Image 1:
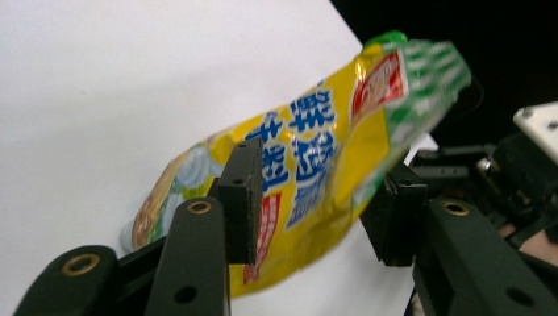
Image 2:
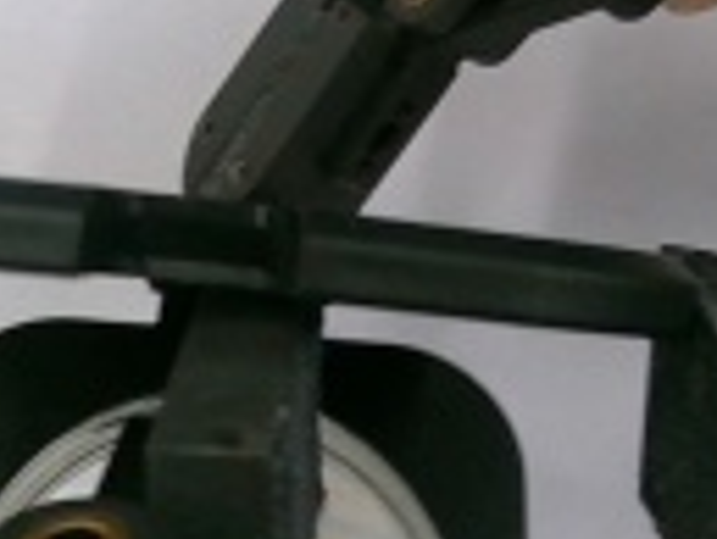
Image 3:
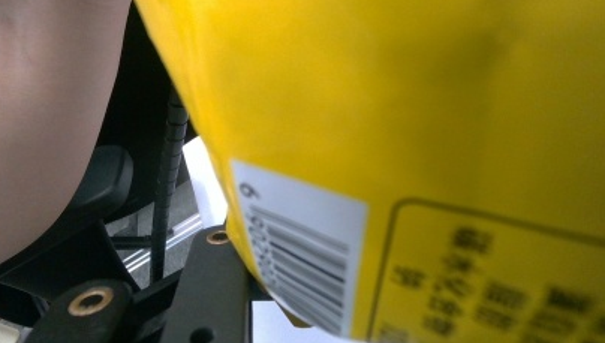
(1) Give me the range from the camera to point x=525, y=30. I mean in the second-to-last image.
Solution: 17.1 cm
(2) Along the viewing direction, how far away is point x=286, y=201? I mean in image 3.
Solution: 6.1 cm
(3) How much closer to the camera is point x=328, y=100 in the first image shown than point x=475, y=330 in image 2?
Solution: 11.1 cm
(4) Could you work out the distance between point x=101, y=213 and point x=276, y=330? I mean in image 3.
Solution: 15.8 cm
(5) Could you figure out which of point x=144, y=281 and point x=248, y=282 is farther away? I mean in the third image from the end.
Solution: Point x=248, y=282
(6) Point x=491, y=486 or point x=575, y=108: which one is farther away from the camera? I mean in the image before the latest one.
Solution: Point x=575, y=108
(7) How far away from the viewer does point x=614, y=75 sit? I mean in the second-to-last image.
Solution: 28.3 cm
